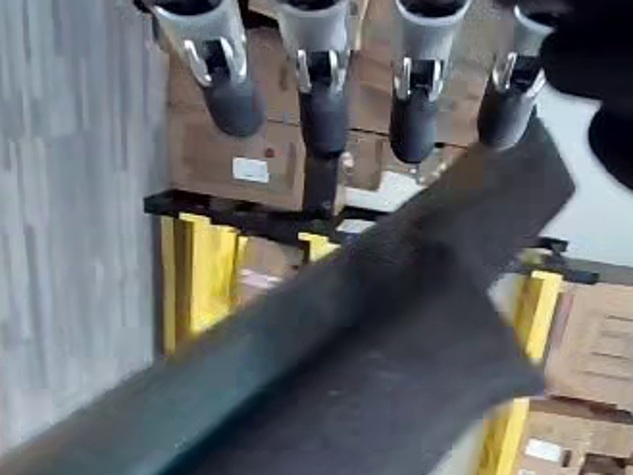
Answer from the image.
Q1. Looking at this photo, would you say the spot at (x=276, y=454) is nearer to the camera than the spot at (x=335, y=137)?
(1) Yes
(2) No
A1. 1

Q2. How far would I have to move to get from the spot at (x=408, y=268) to the spot at (x=154, y=381) in a straight line?
(1) 25.4 centimetres
(2) 2.6 centimetres
(3) 11.9 centimetres
(4) 5.6 centimetres
A2. 4

Q3. Tell me the distance from the viewpoint to the spot at (x=408, y=268).
(1) 12.6 centimetres
(2) 6.9 centimetres
(3) 3.8 centimetres
(4) 22.9 centimetres
A3. 1

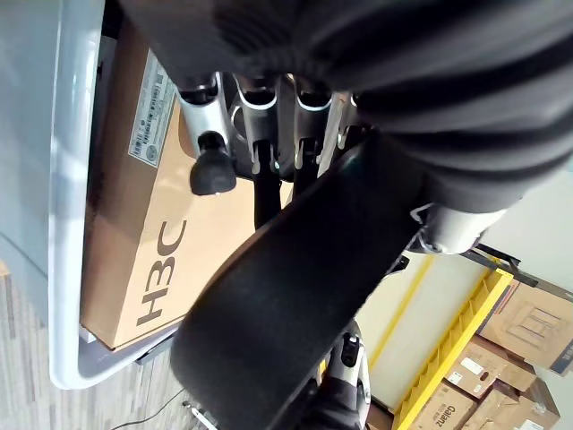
Q4. Looking at this photo, would you say the spot at (x=24, y=367) is nearer to the camera than the spot at (x=192, y=365)?
(1) Yes
(2) No
A4. 2

Q5. How far would I have to move to get from the spot at (x=286, y=374) to the spot at (x=448, y=182) in a straight line?
(1) 11.2 centimetres
(2) 5.1 centimetres
(3) 7.5 centimetres
(4) 16.7 centimetres
A5. 3

Q6. Tell me the distance from the viewpoint to the spot at (x=448, y=182).
(1) 4.1 centimetres
(2) 7.2 centimetres
(3) 2.3 centimetres
(4) 12.6 centimetres
A6. 2

